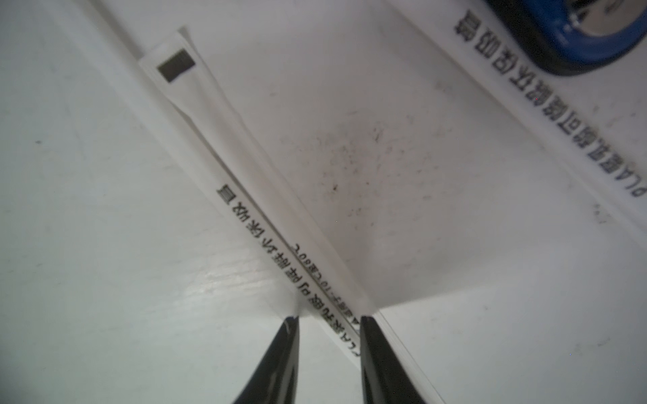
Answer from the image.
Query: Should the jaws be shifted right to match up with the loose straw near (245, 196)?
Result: no
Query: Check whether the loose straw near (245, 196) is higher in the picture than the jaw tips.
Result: yes
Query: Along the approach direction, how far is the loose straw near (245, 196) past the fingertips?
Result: 13 mm
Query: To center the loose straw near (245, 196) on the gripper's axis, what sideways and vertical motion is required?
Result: left by 29 mm and up by 52 mm
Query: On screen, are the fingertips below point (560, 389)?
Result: no
